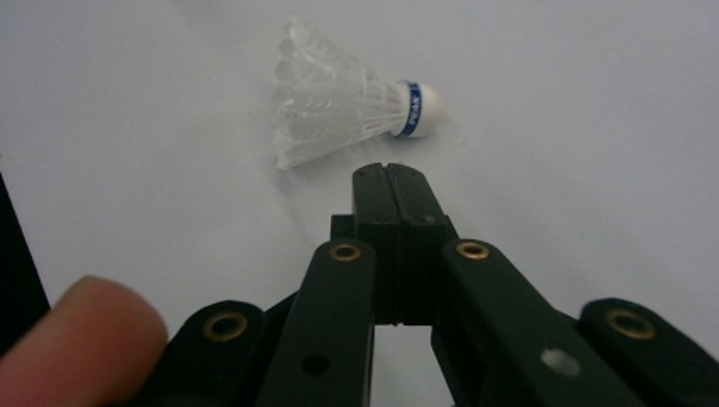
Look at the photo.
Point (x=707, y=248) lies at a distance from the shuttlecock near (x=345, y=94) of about 17.5 cm.
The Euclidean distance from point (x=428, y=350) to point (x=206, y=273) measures 9.5 cm.
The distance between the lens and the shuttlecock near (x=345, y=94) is 15.4 cm.
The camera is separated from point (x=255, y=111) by 19.6 cm.
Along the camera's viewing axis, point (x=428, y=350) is 14.1 cm out.
